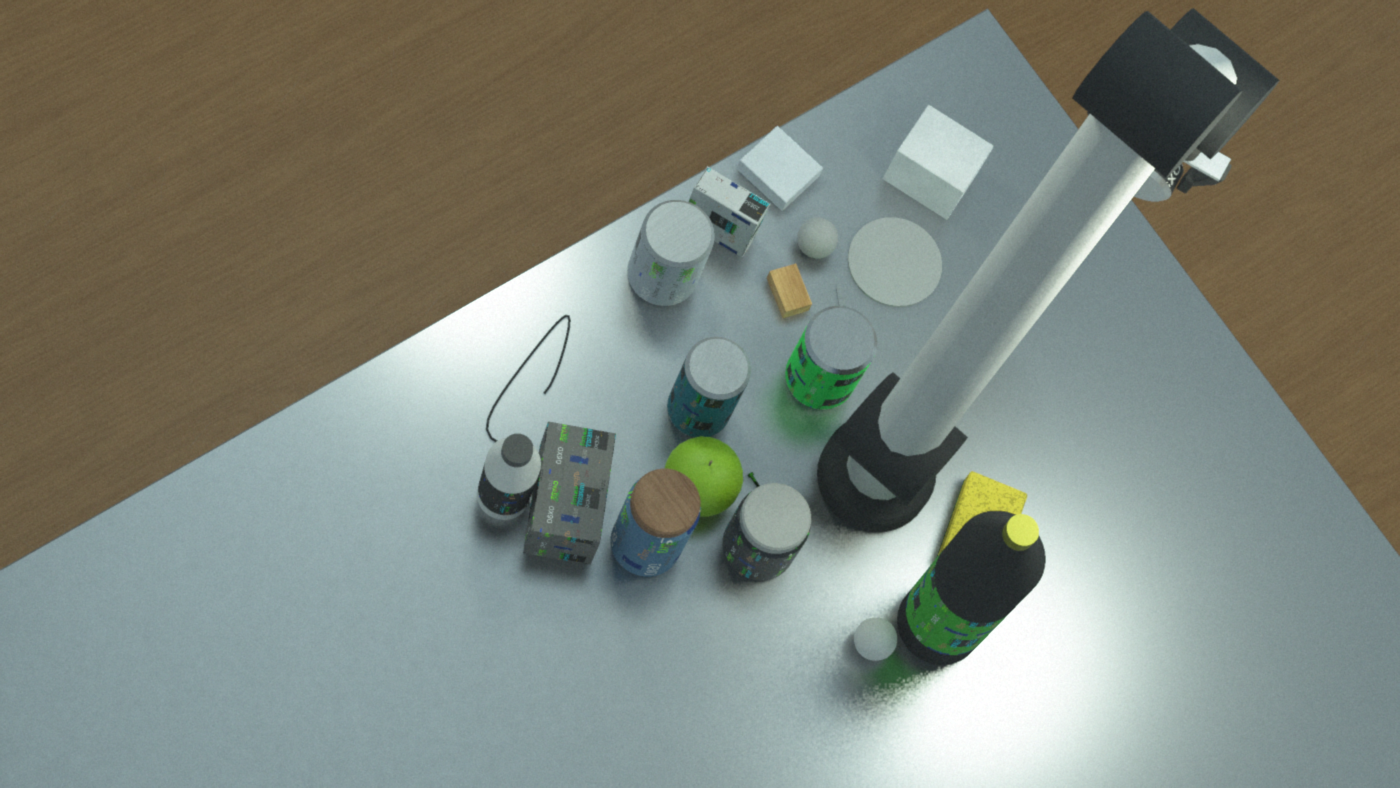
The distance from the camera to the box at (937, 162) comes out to 293 centimetres.
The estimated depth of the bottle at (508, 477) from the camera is 269 centimetres.
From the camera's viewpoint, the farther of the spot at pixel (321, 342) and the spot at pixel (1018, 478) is the spot at pixel (321, 342).
